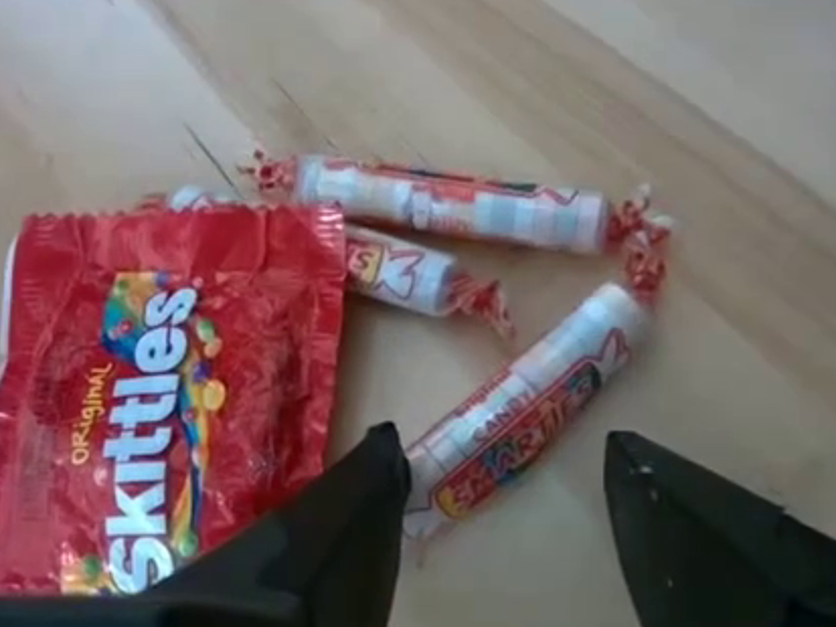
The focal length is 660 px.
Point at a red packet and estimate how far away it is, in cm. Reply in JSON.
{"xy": [160, 395], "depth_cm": 12.1}
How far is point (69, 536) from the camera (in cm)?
11.8
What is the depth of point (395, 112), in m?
0.148
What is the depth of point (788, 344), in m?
0.119
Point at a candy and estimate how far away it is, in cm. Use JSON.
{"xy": [407, 197], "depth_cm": 12.7}
